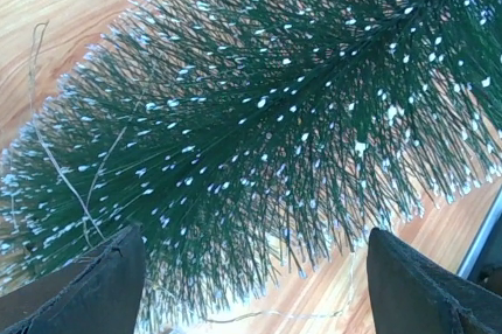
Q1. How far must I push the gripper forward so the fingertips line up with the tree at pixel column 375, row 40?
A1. 4.9 cm in the pointing direction.

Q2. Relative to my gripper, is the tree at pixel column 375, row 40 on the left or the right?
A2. Pretty sure it's right.

